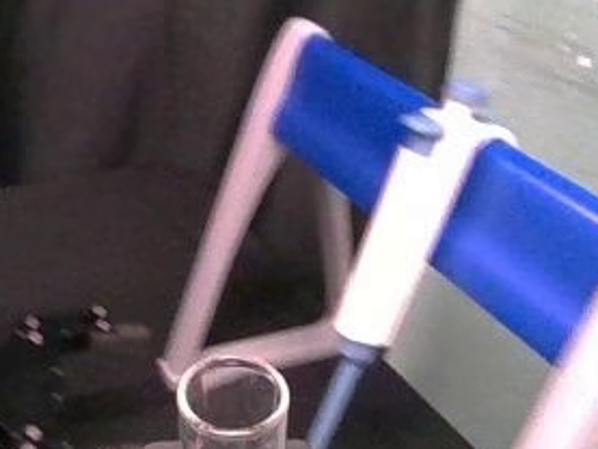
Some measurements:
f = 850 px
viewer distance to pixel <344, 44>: 89cm
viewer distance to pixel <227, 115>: 92cm
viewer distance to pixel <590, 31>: 82cm
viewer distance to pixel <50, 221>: 81cm
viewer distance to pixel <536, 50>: 87cm
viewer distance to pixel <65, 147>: 87cm
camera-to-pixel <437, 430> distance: 64cm
